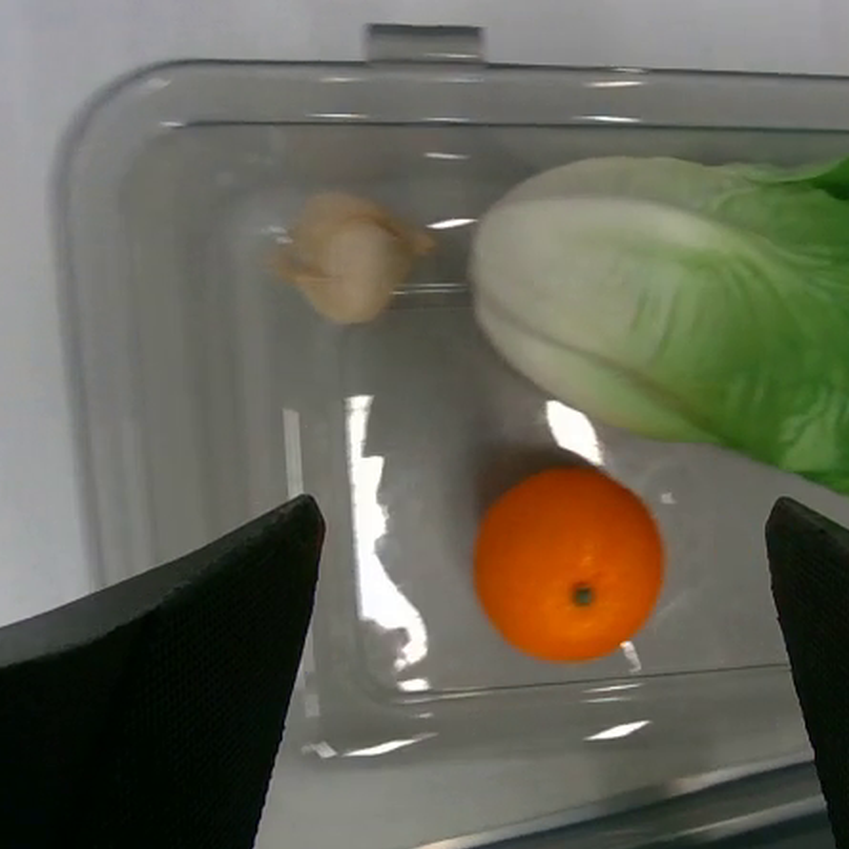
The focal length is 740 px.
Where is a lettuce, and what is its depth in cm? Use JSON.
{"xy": [706, 315], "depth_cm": 23.7}
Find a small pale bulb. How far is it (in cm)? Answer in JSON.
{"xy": [348, 254], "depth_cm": 27.2}
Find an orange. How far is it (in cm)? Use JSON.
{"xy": [571, 561], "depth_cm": 26.3}
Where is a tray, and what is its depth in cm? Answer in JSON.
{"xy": [174, 382], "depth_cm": 31.9}
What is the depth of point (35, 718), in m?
0.069
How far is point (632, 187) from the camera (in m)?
0.254
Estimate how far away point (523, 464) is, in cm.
34.2
